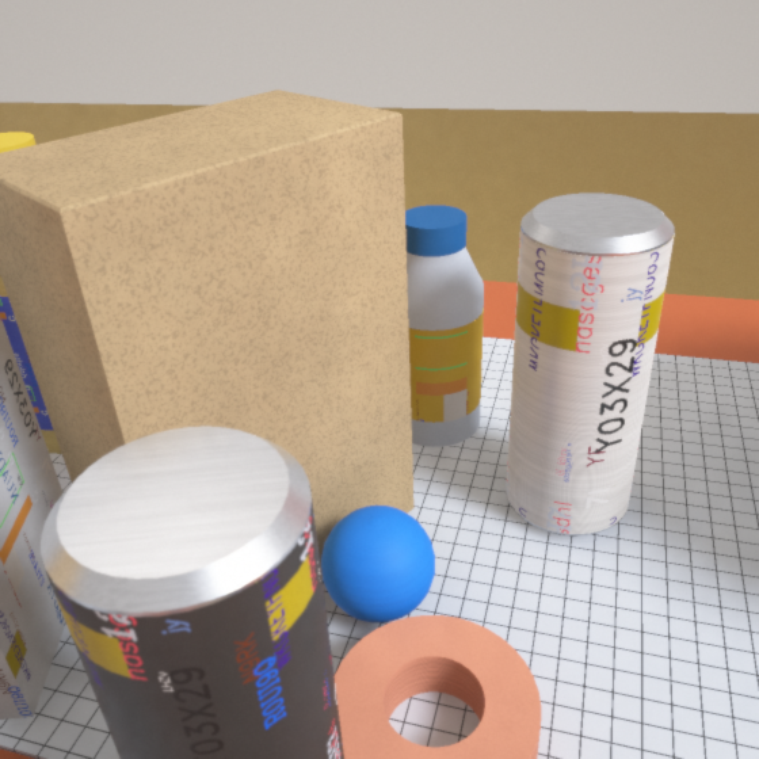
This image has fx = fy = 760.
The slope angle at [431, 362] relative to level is 90°.
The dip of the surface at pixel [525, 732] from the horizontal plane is 0°.
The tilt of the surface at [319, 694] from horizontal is 90°.
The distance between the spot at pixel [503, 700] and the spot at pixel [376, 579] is 57 mm.
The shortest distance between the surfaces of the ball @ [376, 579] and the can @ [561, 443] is 52 mm.
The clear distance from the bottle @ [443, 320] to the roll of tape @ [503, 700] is 121 mm.
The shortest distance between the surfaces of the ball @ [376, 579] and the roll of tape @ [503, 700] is 4 mm.
